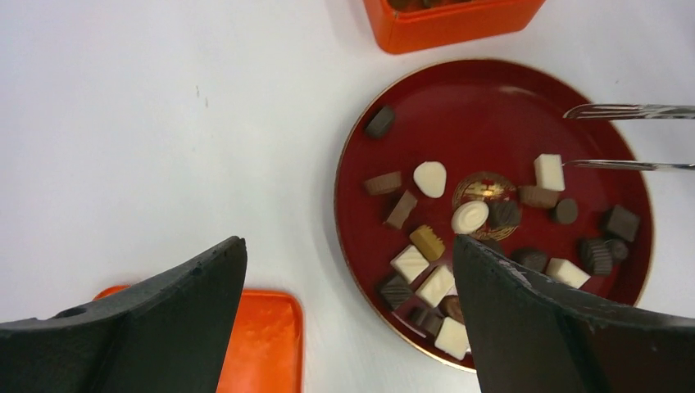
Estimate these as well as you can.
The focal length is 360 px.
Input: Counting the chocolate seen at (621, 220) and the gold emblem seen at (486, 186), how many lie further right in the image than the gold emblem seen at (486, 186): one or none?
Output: one
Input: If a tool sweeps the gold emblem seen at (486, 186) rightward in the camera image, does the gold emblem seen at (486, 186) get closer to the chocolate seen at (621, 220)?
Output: yes
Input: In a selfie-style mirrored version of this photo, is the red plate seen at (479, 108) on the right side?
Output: no
